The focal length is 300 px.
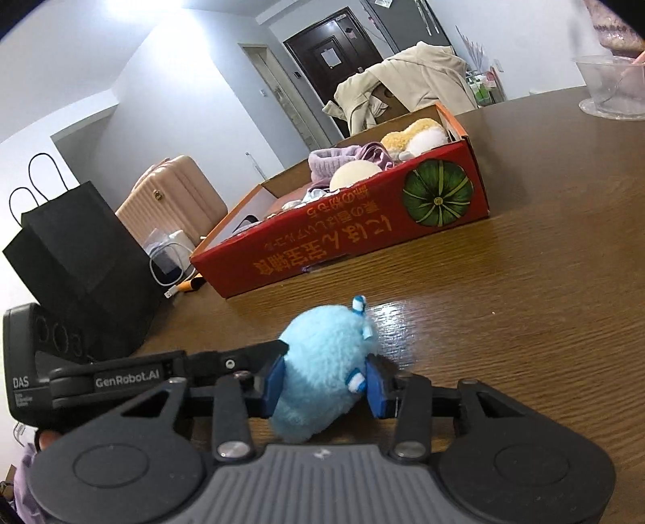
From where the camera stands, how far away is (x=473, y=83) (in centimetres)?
127.7

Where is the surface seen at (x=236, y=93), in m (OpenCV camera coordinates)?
(-0.839, -1.880, 2.311)

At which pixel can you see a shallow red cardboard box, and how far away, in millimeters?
[362, 238], 262 millimeters

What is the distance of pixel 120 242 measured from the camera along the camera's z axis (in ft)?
1.732

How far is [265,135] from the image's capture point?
8.559 ft

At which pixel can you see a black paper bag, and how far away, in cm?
(77,258), 38.4 cm

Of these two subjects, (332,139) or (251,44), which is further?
(332,139)

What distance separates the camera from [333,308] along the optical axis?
0.491ft

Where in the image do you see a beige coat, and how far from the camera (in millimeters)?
(406, 85), 866 millimeters

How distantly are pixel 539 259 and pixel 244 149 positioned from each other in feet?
9.942

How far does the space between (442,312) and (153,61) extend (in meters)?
3.589

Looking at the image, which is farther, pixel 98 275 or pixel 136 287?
pixel 136 287

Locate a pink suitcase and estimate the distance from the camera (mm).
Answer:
(169, 198), 611 mm

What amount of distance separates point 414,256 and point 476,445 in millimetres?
196

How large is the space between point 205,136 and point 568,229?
3.233 m

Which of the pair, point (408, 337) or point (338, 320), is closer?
point (338, 320)

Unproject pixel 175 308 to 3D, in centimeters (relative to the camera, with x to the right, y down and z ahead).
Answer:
(-25.9, 2.9, 47.8)

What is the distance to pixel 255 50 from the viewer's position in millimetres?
2914

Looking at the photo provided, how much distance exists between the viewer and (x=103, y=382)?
0.354 ft

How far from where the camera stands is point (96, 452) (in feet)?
0.141

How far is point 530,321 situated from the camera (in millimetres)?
136
